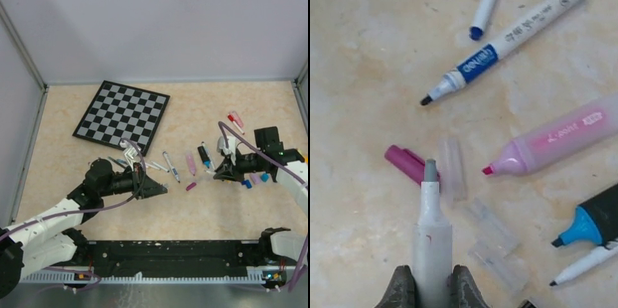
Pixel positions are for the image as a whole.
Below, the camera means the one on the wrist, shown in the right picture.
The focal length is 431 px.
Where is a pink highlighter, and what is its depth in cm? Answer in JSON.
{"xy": [558, 136], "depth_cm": 26.9}
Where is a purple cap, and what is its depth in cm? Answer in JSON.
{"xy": [403, 161], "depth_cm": 27.3}
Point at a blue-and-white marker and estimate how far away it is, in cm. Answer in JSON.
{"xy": [510, 38], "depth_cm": 27.9}
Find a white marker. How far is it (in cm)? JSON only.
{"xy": [432, 221], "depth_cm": 13.0}
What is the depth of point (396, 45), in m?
0.295
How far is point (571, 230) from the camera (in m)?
0.264
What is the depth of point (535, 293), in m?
0.270
